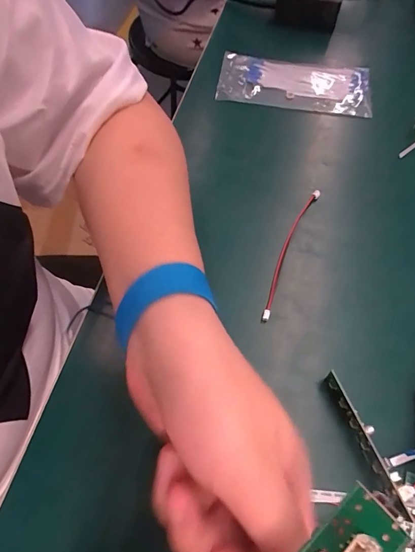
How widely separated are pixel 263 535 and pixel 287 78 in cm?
41.4

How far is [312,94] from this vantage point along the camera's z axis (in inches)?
14.92

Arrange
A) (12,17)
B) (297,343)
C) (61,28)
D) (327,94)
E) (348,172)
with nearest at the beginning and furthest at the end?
(12,17) < (61,28) < (297,343) < (348,172) < (327,94)

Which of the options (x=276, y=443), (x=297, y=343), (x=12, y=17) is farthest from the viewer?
(x=297, y=343)

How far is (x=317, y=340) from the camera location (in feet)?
0.84

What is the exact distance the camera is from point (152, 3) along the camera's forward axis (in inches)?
29.48

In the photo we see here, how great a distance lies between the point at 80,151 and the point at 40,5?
3.12 inches

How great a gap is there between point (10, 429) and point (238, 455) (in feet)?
0.66

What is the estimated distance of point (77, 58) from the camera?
0.21 m

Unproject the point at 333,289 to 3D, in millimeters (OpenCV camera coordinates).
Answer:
(98, 11, 276)

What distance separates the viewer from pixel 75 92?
21.3 centimetres

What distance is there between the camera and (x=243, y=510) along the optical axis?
12.1 centimetres

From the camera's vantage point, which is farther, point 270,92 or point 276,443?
point 270,92

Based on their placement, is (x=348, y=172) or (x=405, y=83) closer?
(x=348, y=172)

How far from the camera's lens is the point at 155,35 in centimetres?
88.2

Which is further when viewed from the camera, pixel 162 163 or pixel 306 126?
pixel 306 126

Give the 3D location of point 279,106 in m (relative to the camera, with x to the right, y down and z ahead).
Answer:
(0.077, -0.181, 0.374)

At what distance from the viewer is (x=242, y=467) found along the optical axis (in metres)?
0.12

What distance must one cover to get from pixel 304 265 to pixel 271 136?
164 mm

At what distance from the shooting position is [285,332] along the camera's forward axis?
25.7 cm

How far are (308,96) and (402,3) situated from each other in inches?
10.21

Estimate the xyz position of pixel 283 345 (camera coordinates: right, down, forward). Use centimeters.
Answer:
(5.4, 5.0, 25.2)

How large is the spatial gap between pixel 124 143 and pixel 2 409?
0.651ft
